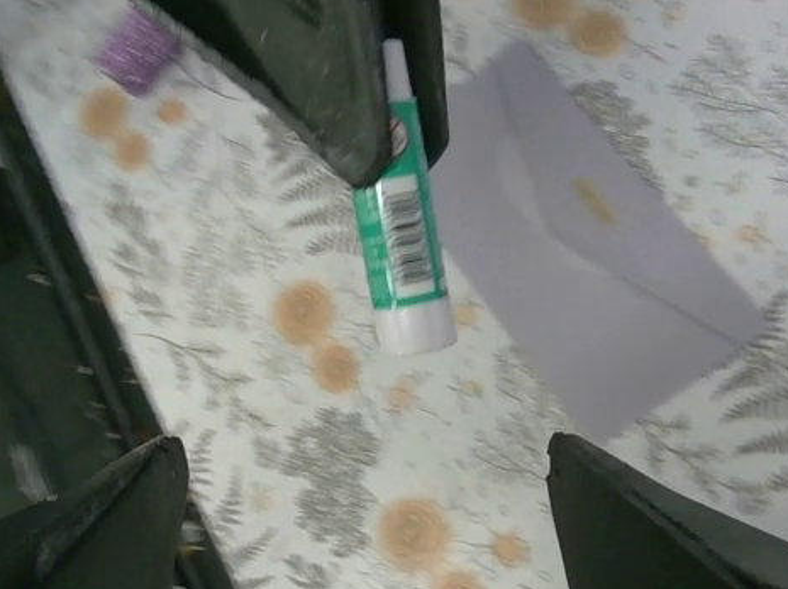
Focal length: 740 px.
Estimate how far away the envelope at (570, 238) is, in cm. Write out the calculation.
Actual span ~ 11.0 cm
Opposite edges: (486, 304), (644, 181)
Span in pixels = sqrt((644 - 486)**2 + (304 - 181)**2) = 200 px
Depth = focal length * actual span / span in pixels = 740 * 11.0 / 200 = 40.7 cm
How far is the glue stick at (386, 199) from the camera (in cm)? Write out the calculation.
Actual span ~ 1.8 cm
Opposite edges: (355, 205), (430, 192)
Span in pixels = sqrt((430 - 355)**2 + (205 - 192)**2) = 76 px
Depth = focal length * actual span / span in pixels = 740 * 1.8 / 76 = 17.5 cm
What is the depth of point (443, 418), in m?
0.416
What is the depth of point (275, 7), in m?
0.164
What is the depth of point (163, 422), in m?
0.462
